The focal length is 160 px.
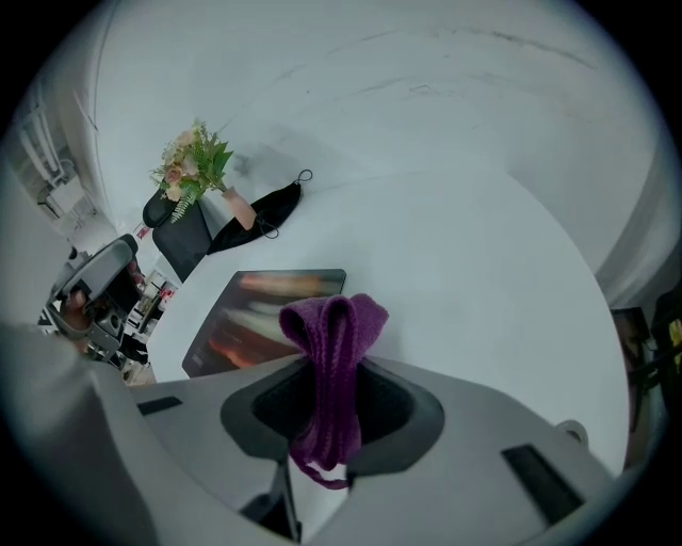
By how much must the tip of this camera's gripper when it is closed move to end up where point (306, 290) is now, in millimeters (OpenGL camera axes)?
(-34, 32, -89)

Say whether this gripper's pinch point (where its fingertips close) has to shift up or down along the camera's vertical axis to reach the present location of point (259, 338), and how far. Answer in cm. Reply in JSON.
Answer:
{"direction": "down", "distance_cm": 2.3}

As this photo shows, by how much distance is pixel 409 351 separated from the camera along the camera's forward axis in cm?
11.8

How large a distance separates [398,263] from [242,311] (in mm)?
221

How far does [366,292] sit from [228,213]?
0.749 meters

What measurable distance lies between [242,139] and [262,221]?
309mm

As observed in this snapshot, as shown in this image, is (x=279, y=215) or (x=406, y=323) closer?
(x=406, y=323)

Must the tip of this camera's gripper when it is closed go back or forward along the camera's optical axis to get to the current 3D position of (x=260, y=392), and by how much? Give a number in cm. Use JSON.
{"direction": "back", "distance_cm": 5.1}

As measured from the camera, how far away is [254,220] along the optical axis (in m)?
0.437

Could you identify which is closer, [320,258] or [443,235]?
[443,235]

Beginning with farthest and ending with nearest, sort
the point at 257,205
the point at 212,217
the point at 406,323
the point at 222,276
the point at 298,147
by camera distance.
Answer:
the point at 212,217
the point at 257,205
the point at 298,147
the point at 222,276
the point at 406,323

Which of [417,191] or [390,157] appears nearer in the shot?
[417,191]

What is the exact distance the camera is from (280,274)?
235 mm

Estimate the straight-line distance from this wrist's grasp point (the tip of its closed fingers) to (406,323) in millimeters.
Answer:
72

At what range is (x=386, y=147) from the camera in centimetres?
30.7

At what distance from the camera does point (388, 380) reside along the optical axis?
6.9 centimetres

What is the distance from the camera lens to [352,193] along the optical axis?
0.353 meters

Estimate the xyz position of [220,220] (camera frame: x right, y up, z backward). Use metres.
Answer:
(-0.583, 0.260, -0.659)

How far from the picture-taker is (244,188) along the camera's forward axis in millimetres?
493

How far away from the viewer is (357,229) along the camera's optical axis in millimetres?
249

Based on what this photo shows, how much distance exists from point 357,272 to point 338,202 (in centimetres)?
22.4

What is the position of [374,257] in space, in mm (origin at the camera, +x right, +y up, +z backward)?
(43, 20, -197)

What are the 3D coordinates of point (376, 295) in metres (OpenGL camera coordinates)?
(0.038, -0.023, -0.162)

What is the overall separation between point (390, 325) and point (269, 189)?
553 millimetres

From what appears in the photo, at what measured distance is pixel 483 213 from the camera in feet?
0.595

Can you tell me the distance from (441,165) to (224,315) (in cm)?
53.3

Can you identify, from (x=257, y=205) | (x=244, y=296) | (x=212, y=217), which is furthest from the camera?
(x=212, y=217)
